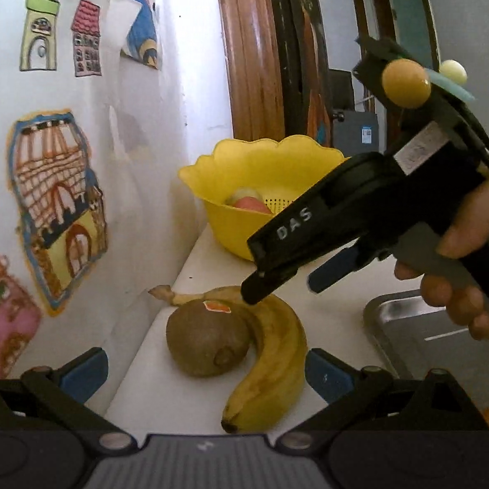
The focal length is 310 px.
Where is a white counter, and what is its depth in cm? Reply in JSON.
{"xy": [341, 320], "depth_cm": 24.8}
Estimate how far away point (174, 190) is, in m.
0.36
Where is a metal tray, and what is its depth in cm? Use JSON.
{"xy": [408, 333], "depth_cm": 21.6}
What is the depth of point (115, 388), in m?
0.20
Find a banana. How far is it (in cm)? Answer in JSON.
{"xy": [268, 362], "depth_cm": 18.2}
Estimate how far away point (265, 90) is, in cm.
37.0
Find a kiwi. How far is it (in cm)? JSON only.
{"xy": [206, 339], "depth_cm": 19.2}
